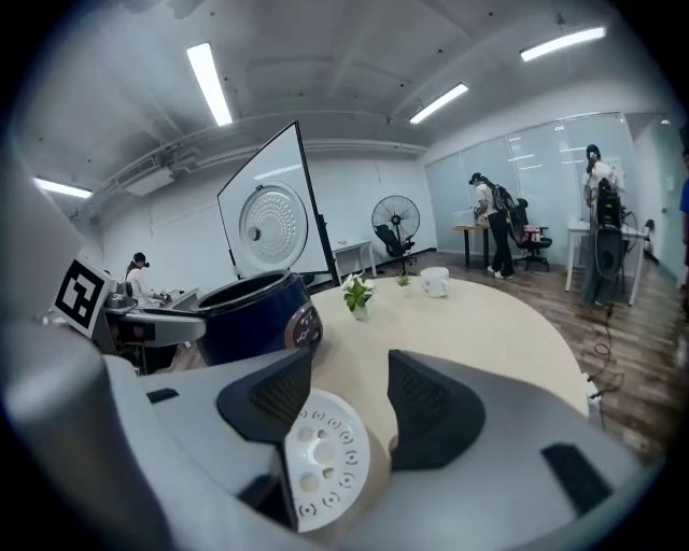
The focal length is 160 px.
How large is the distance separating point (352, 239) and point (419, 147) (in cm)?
289.8

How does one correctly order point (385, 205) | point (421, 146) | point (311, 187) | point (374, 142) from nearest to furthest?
point (311, 187), point (385, 205), point (374, 142), point (421, 146)

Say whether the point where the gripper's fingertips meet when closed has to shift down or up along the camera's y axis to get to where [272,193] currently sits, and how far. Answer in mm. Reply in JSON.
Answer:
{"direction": "up", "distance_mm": 278}

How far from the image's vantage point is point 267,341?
0.24 m

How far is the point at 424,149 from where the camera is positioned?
3336 mm

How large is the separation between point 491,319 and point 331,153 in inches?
153.99

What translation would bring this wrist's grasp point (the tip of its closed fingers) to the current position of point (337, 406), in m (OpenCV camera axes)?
(-0.012, 0.149, 0.097)

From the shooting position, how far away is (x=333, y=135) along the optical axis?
2.79 m

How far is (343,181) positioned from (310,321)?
3.60 meters

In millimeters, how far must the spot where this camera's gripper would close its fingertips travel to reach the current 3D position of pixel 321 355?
332

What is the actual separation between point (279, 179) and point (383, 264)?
3.27 metres

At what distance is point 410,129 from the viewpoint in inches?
125.85

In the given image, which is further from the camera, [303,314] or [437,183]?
[437,183]

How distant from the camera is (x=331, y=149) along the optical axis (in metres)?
2.78

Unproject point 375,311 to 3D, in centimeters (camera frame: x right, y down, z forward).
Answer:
(8.8, 13.8, 55.4)

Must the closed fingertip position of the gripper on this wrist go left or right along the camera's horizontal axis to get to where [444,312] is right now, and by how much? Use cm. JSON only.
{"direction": "right", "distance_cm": 28.9}

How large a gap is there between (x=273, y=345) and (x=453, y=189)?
4.41m

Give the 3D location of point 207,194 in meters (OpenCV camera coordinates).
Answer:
(-2.731, -1.494, 2.338)

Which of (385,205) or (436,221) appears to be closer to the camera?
(385,205)

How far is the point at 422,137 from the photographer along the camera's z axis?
331.0 centimetres

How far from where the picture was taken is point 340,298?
746mm

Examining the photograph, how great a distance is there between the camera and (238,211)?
1.14m

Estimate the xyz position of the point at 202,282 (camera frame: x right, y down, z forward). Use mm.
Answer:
(-2864, 202, 2529)

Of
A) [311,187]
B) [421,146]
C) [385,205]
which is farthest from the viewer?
[421,146]

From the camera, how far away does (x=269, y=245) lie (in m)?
0.45

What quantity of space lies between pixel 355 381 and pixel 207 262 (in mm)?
3573
